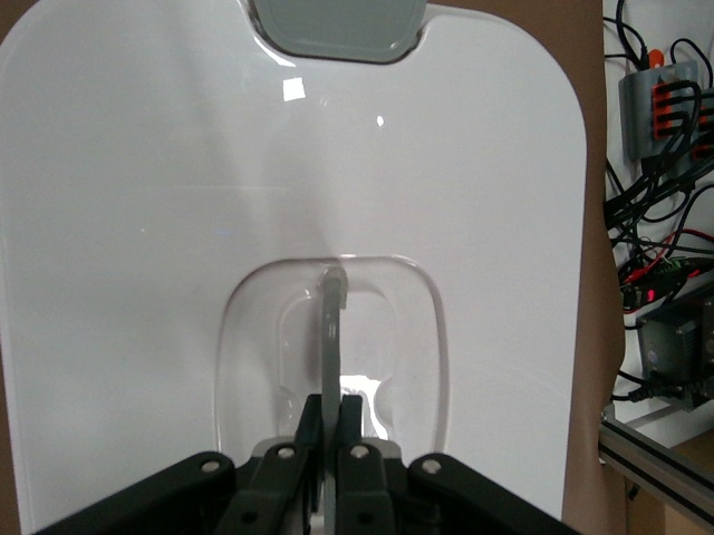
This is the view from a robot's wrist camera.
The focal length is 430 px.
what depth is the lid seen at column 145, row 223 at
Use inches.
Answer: approximately 6.0 inches
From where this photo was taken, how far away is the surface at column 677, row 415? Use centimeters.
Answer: approximately 61.3 centimeters
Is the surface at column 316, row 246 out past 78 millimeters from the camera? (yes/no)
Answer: yes
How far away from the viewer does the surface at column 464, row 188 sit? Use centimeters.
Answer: approximately 17.4 centimeters
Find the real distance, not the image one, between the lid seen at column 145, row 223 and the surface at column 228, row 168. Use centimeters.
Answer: approximately 3.5 centimeters
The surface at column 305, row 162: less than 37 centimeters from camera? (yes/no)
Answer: yes
